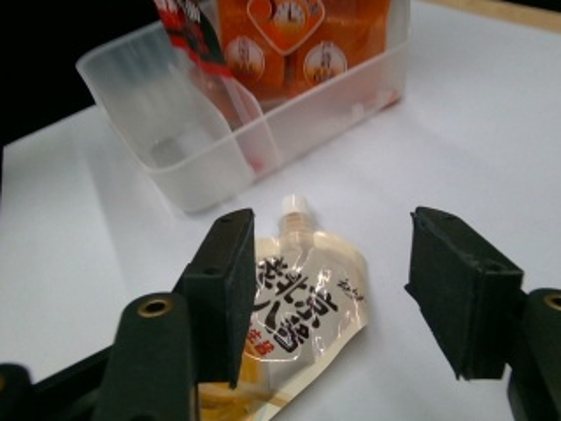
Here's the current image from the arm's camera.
- the pouch at <298, 307> z-depth (cm): 19.5
- lens-to-pixel <288, 178> distance (cm): 28.6
- 3D distance between pixel <418, 349> and the pouch at <298, 307> (cm): 6.1
- closer to camera (pixel <109, 249> vs pixel <290, 371>): pixel <290, 371>
